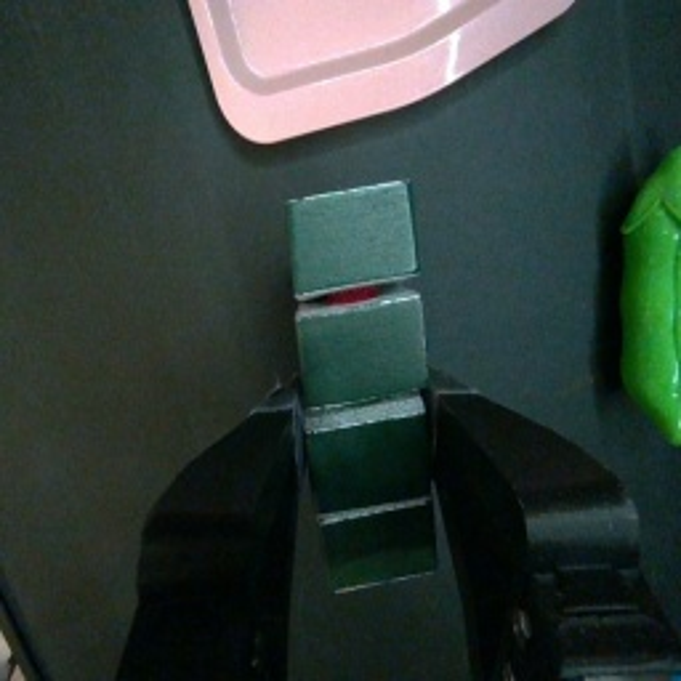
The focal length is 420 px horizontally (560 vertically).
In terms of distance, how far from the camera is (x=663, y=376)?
6.87 inches

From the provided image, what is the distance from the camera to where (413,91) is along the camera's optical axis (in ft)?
0.539

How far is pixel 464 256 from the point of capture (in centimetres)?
18.2

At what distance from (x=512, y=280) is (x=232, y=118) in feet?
0.421

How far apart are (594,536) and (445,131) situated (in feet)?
0.448

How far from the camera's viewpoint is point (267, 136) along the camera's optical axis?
0.162 metres

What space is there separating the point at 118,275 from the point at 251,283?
5.3 cm

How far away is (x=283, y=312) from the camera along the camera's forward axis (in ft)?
0.582

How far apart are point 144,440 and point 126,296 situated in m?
0.047

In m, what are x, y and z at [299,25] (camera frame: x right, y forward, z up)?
(-0.017, 0.161, 0.091)

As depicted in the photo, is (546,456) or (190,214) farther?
(190,214)

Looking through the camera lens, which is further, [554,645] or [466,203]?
[466,203]

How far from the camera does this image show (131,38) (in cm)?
15.8

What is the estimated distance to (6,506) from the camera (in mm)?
176

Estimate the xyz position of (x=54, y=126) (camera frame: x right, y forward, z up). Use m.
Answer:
(-0.111, 0.159, 0.061)

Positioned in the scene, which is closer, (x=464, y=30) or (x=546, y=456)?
(x=546, y=456)

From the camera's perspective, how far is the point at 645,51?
177mm

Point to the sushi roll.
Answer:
(355, 293)
